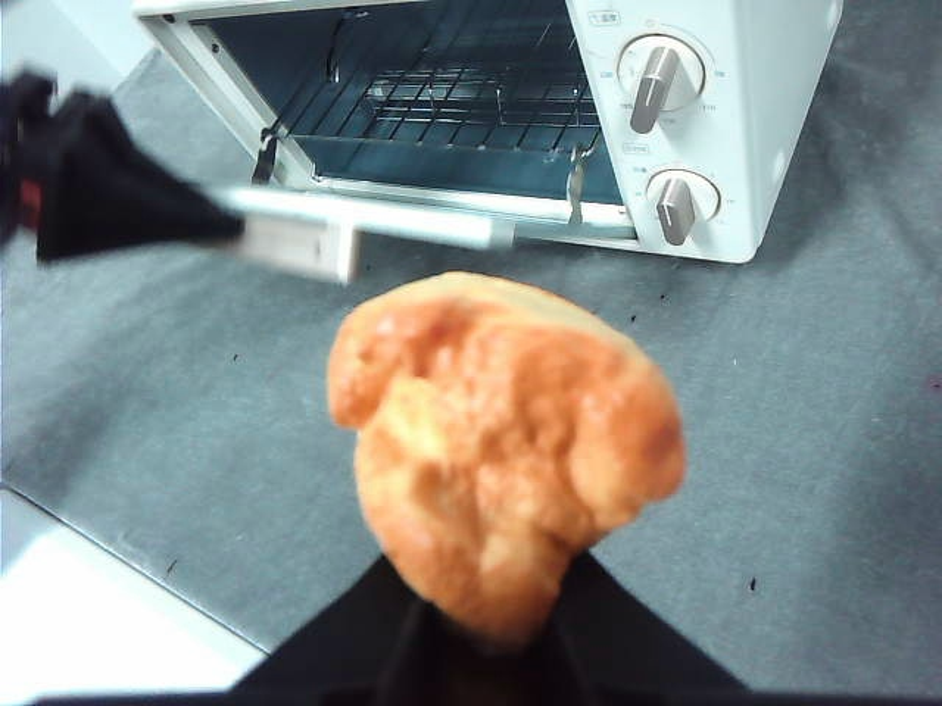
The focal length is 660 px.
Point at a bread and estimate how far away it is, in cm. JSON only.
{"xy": [499, 433], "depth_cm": 8.0}
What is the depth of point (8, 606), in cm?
46.1
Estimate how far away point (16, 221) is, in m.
0.344
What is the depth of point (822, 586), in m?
0.296
